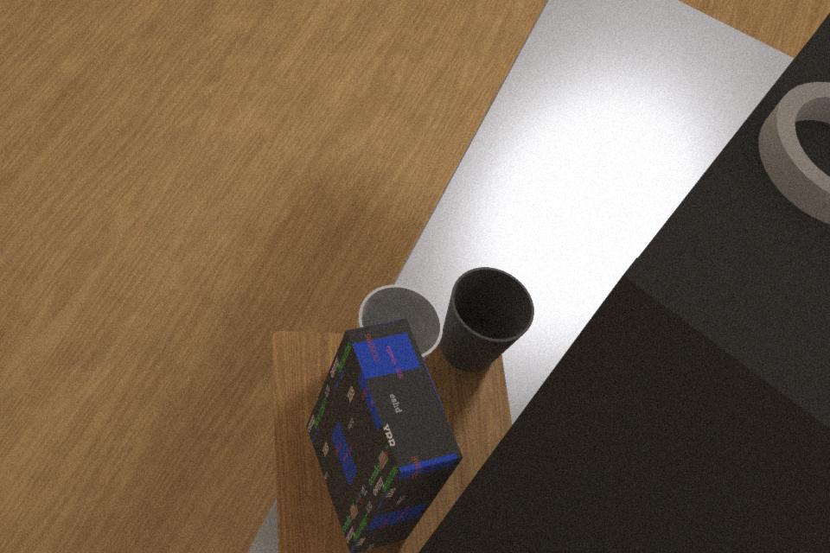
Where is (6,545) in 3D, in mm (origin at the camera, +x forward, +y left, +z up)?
(1807, 611, -403)

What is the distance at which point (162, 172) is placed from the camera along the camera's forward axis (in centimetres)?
223.8

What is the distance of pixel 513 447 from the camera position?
2.909 ft

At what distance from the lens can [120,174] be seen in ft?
7.26

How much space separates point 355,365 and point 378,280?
1158 millimetres

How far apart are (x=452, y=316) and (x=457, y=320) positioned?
0.01 m

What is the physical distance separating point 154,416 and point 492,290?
85.9 cm

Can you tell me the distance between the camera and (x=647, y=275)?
708 millimetres

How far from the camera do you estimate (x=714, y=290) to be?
2.347ft

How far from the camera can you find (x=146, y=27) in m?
2.42

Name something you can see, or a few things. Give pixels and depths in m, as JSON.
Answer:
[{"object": "cup", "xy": [487, 314], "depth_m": 1.346}]

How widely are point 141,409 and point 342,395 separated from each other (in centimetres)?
94.3

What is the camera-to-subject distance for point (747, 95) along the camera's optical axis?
1.69 m

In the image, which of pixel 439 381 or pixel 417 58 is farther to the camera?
pixel 417 58

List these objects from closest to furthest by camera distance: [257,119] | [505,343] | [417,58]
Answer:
1. [505,343]
2. [257,119]
3. [417,58]

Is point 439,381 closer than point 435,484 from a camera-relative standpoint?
No

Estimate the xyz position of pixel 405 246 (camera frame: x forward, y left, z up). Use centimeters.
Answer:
(228.7, 1.7, 5.6)

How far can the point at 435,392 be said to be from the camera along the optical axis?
107.1 centimetres
